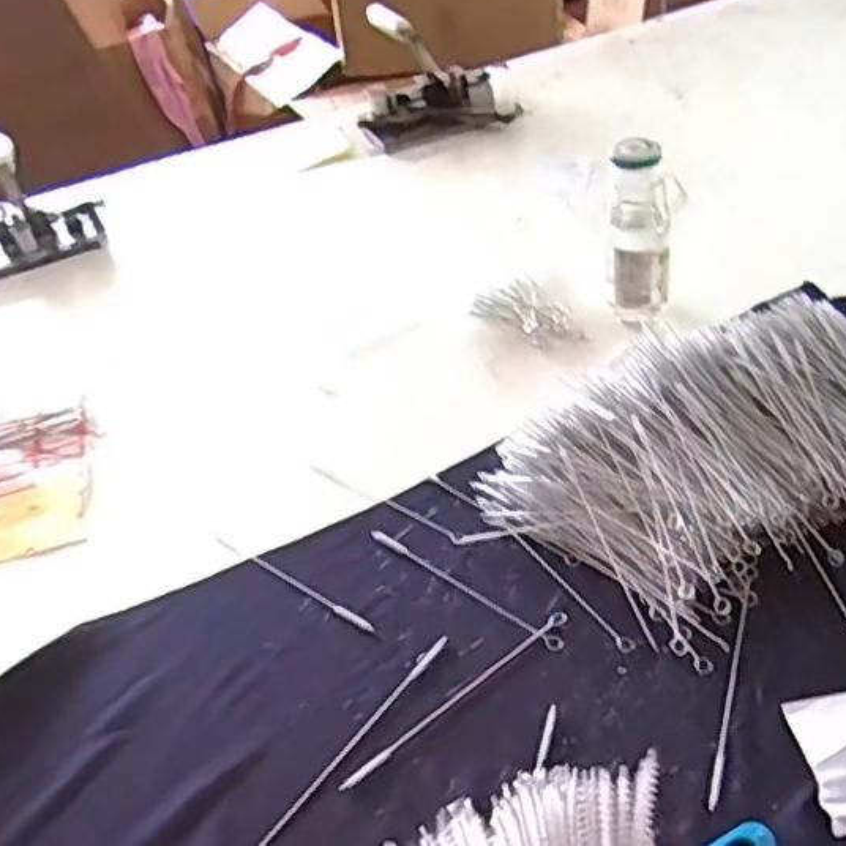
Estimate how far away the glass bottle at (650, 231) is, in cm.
83.1
